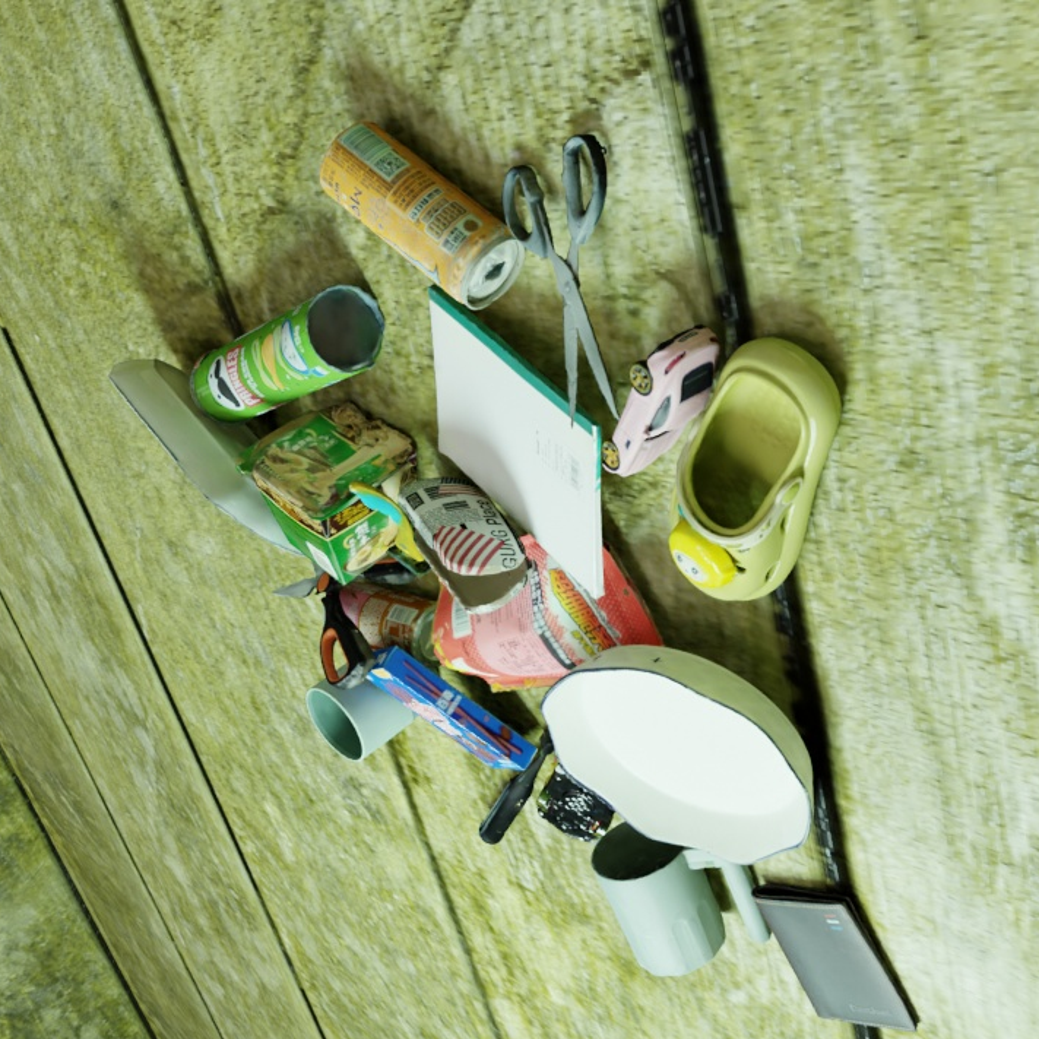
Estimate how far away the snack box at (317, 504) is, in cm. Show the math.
Edge pixels: (289, 422), (381, 560)
Actual span ≈ 13.9 cm
Span in pixels = √((381 − 289)² + (560 − 422)²) = 166 px
Focal length ≈ 1340 px
Depth = focal length × actual span / span in pixels = 1340 × 13.9 / 166 = 112.2 cm
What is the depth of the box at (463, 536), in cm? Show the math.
Edge pixels: (420, 478), (507, 602)
Actual span ≈ 11.3 cm
Span in pixels = √((507 − 420)² + (602 − 478)²) = 151 px
Depth = focal length × actual span / span in pixels = 1340 × 11.3 / 151 = 100.3 cm
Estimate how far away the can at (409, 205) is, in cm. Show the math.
Edge pixels: (331, 143), (511, 286)
Actual span ≈ 15.3 cm
Span in pixels = √((511 − 331)² + (286 − 143)²) = 230 px
Depth = focal length × actual span / span in pixels = 1340 × 15.3 / 230 = 89.1 cm
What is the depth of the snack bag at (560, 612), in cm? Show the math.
Edge pixels: (430, 639), (661, 639)
Actual span ≈ 17.7 cm
Span in pixels = 661 − 430 = 231 px
Depth = focal length × actual span / span in pixels = 1340 × 17.7 / 231 = 102.7 cm
